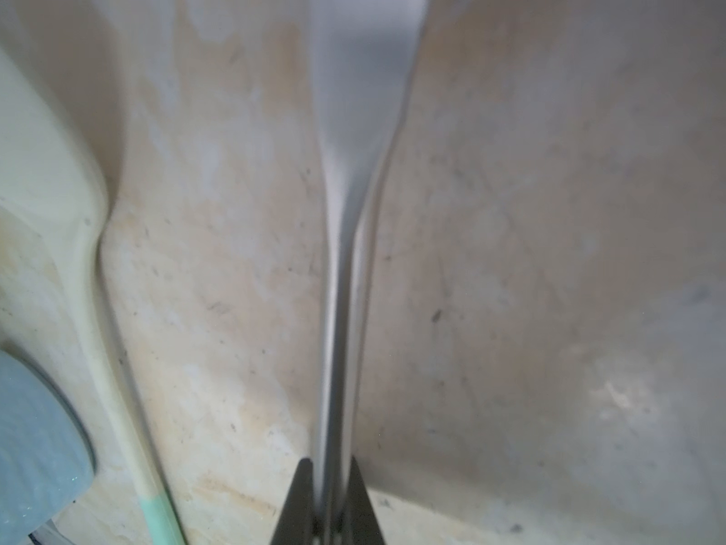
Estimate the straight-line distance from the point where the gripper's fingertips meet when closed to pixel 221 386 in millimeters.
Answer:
44

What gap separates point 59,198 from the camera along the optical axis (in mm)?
86

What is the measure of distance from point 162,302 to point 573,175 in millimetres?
109

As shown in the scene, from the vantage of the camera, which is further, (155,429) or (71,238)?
(155,429)

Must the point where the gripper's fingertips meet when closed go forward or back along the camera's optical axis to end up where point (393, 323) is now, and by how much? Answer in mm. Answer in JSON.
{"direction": "back", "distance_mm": 21}

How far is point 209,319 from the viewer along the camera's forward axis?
8.9 centimetres

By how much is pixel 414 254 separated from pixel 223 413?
8.9 centimetres

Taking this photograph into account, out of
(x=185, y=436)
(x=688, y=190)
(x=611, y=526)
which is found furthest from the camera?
(x=185, y=436)

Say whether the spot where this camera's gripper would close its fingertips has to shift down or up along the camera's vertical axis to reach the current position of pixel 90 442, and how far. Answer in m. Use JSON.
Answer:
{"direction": "down", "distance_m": 0.036}

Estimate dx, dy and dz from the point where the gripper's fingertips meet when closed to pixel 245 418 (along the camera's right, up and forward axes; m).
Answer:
(-0.031, 0.008, 0.009)

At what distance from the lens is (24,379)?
0.13 meters

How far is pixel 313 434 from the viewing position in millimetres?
91

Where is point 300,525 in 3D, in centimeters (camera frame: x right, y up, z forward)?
(-1.4, -5.2, 6.3)

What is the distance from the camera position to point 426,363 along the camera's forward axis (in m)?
0.07

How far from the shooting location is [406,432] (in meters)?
0.08

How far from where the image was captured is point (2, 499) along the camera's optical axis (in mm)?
115

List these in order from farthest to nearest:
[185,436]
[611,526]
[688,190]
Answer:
[185,436], [611,526], [688,190]

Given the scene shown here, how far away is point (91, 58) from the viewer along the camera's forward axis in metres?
0.07

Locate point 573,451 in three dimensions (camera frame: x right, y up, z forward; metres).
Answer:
(0.043, -0.035, 0.067)

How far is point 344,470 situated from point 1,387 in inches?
7.04

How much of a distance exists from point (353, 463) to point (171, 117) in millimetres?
98

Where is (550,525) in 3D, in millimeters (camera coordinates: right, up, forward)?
(44, -56, 75)

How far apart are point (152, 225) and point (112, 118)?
2.6cm

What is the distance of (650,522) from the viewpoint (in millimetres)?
67

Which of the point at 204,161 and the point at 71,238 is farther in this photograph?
the point at 71,238

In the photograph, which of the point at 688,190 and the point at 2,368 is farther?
the point at 2,368
